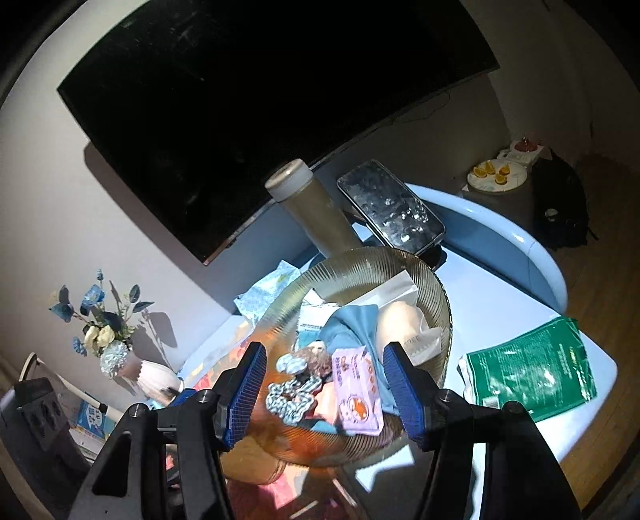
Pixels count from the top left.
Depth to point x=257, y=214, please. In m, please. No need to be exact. 0.40m
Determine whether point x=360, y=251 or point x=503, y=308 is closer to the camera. Point x=503, y=308
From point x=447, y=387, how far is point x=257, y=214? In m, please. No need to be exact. 0.38m
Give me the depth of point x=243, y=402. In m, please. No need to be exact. 0.08m
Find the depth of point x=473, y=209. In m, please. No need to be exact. 0.24m
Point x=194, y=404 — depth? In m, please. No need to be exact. 0.07m
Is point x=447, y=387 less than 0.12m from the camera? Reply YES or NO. NO
